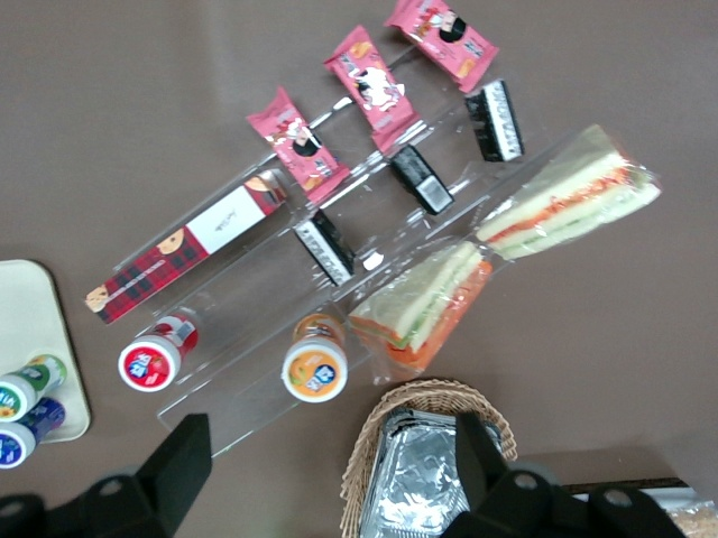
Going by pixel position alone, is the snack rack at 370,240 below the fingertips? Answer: No.
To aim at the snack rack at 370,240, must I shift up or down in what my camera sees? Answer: Up.
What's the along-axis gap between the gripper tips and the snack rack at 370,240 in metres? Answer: 0.426m.
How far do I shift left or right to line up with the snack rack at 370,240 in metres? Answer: Right 0.017m.
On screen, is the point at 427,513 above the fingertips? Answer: No.
